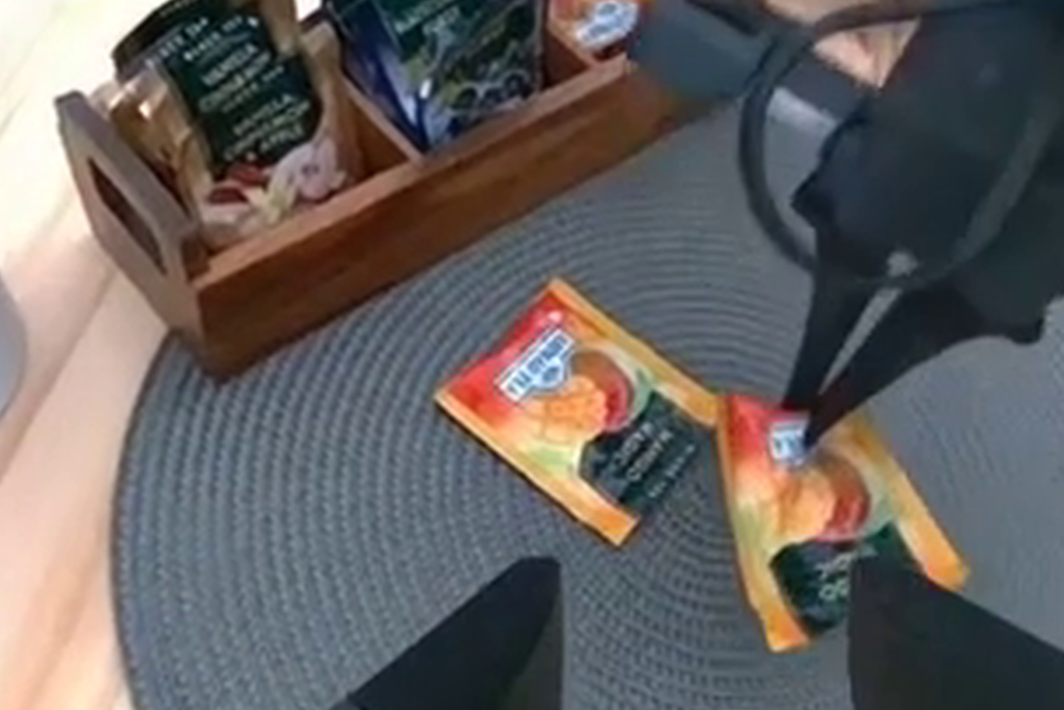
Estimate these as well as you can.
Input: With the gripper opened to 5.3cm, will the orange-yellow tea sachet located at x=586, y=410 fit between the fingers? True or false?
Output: False
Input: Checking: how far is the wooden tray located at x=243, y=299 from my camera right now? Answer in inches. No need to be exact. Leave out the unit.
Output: 13
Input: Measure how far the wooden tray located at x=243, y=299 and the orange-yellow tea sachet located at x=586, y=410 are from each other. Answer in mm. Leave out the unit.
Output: 113
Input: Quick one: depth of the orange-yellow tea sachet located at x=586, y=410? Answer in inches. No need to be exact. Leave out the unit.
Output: 15
